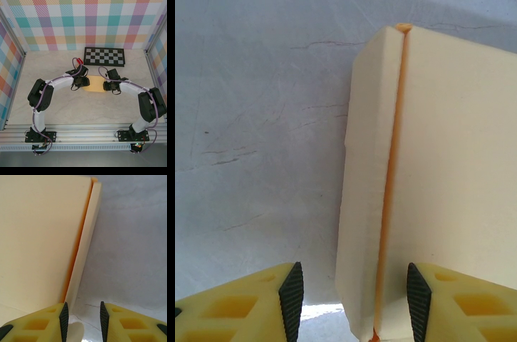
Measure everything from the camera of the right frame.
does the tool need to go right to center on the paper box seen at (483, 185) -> yep
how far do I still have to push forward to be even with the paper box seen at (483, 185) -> around 0.9 in
